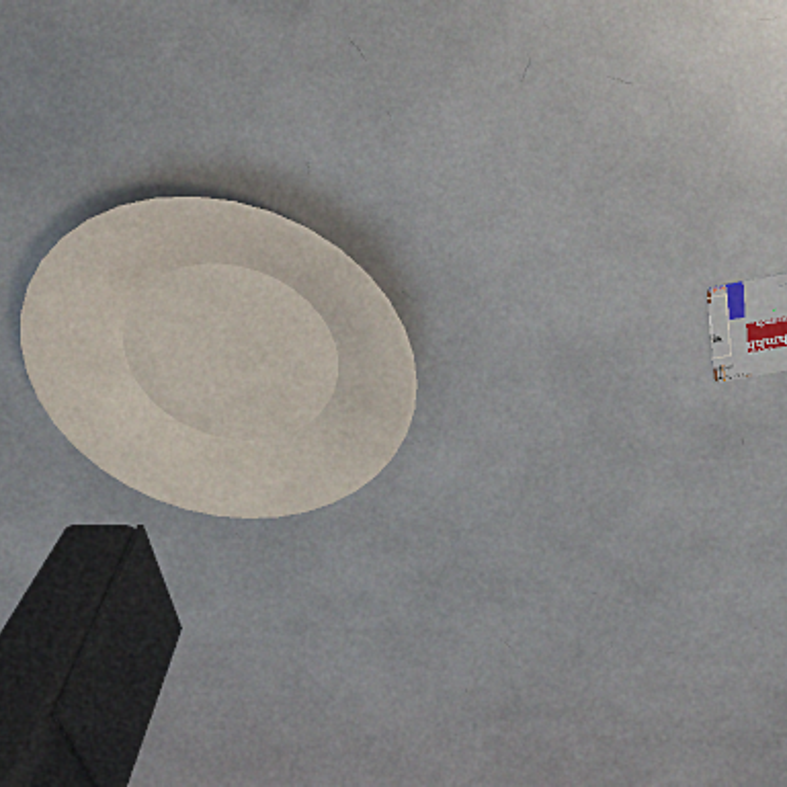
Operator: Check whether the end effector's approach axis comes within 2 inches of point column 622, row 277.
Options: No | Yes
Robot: No
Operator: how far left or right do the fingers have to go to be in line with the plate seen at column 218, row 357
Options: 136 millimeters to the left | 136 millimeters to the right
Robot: 136 millimeters to the left
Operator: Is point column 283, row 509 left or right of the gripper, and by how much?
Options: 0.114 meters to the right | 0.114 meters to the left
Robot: 0.114 meters to the left
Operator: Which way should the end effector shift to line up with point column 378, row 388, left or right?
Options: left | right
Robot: left
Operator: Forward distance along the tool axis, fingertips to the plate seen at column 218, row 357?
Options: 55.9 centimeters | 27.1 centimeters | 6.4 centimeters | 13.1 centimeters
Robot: 27.1 centimeters
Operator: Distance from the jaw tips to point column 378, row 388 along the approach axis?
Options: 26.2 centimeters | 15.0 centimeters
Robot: 26.2 centimeters
